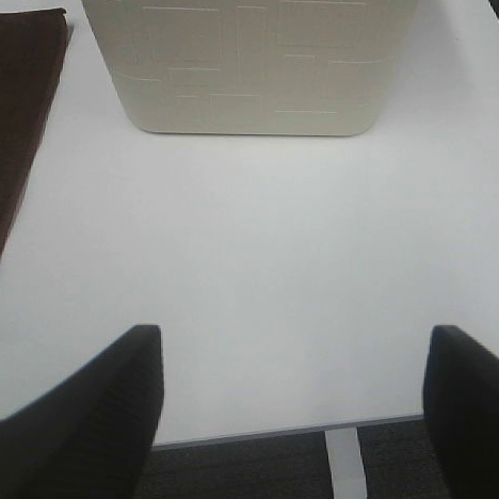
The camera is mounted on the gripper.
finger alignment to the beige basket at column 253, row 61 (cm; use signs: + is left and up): (2, 5)
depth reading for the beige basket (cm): 38
